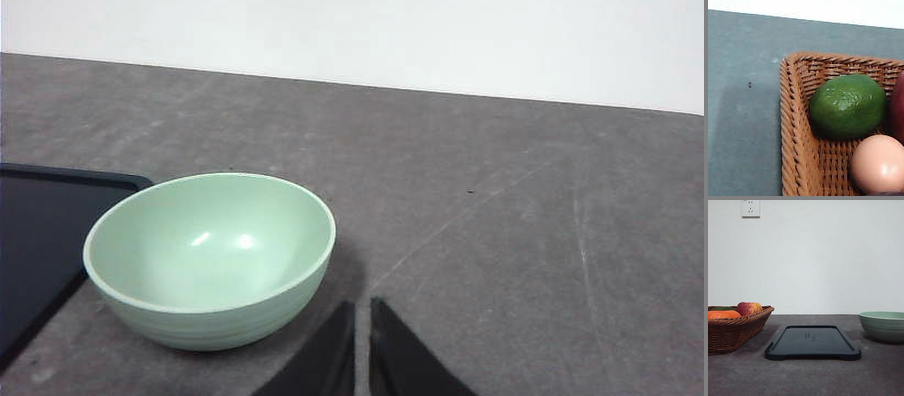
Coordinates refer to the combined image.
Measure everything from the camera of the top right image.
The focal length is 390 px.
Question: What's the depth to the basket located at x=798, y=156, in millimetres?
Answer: approx. 243mm

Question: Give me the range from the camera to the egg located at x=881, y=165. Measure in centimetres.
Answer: approx. 28.4cm

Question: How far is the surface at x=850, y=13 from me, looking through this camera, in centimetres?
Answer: approx. 73.4cm

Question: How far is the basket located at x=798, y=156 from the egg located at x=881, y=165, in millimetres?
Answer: approx. 73mm

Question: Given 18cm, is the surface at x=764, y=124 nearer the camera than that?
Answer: no

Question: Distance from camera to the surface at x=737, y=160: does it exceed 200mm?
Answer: yes

